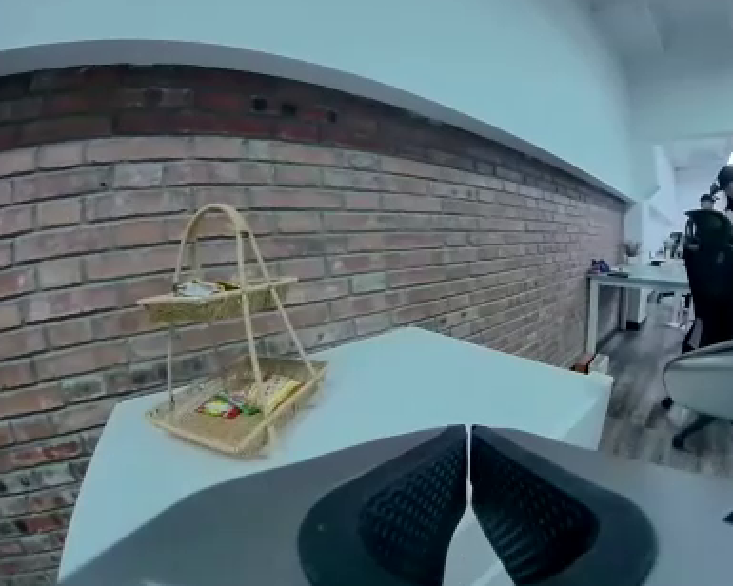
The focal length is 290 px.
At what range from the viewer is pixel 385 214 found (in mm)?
843

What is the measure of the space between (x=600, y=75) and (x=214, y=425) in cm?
274.7

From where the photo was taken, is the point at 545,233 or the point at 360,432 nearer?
the point at 360,432

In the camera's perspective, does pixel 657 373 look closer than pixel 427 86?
No

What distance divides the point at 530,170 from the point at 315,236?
1.086 meters

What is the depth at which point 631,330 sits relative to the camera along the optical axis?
2094mm

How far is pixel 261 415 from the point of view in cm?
44.6

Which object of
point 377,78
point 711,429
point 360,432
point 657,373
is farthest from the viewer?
point 657,373

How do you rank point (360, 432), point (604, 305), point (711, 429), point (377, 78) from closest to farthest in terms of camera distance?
point (360, 432), point (377, 78), point (711, 429), point (604, 305)

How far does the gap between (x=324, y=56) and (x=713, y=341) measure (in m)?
2.004

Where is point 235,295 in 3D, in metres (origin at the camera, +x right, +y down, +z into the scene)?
(-0.171, 0.004, 0.385)

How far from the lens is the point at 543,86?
3.206 ft

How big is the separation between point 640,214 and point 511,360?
9.230 feet

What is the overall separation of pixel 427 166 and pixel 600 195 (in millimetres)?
1813

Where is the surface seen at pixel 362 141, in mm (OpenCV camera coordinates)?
(-29, -426, 781)

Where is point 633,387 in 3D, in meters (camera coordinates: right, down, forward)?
(1.699, 0.669, 1.314)

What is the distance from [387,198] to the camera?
839mm

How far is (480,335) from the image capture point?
3.595 feet

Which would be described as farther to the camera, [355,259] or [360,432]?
[355,259]

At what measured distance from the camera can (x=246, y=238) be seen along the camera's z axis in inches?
27.00

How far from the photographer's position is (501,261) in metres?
1.120

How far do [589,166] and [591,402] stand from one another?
1608 millimetres

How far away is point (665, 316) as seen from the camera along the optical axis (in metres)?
2.190
